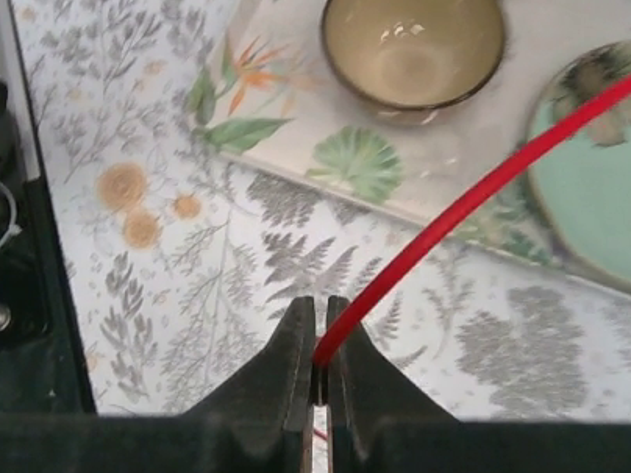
Operator: please estimate depth for the spot at (588,248)
(Unit: inches) Number only.
Robot: 16.6
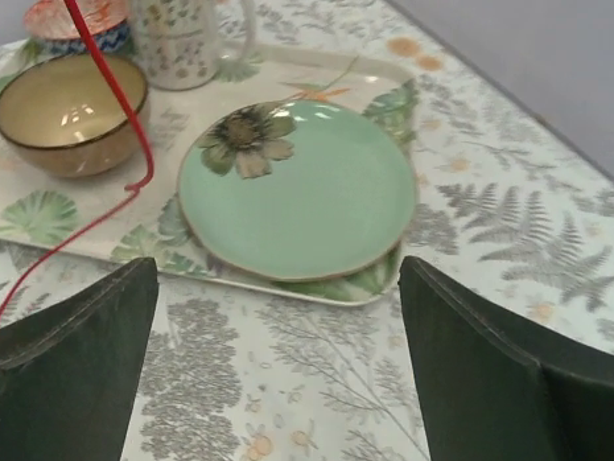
Operator: please estimate depth for the spot at (177,322)
(Unit: inches) Number only.
Robot: 15.1
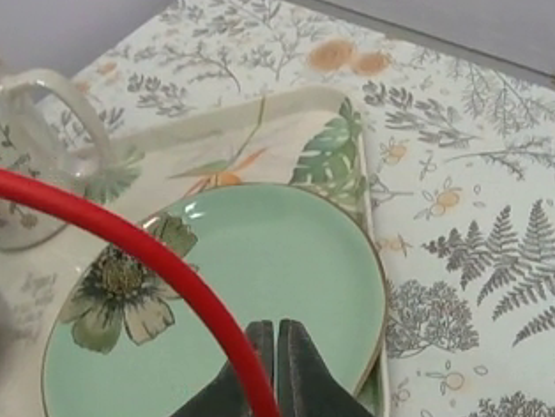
Operator: please estimate depth for the spot at (465,382)
(Unit: inches) Number only.
Robot: 13.1
